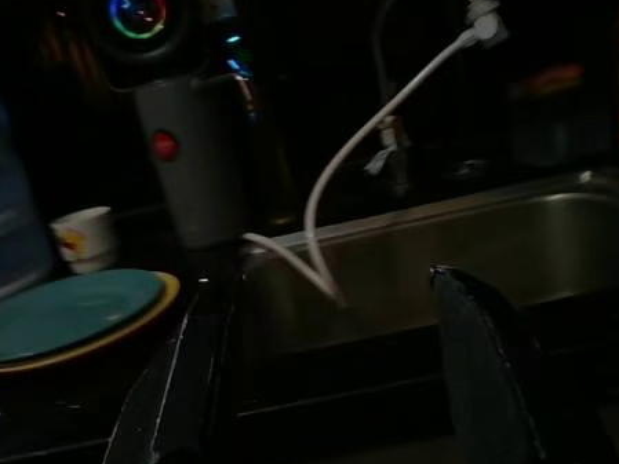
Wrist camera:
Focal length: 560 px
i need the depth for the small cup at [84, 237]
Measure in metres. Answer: Looks like 0.791m.
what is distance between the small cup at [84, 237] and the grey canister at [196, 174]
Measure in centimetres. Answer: About 18.7cm, straight-line.
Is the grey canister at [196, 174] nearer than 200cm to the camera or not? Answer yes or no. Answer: yes
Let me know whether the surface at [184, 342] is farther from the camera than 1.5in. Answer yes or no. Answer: yes
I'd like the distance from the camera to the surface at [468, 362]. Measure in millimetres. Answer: About 91mm.
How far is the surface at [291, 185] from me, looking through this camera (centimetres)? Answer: Looks like 83.7cm.
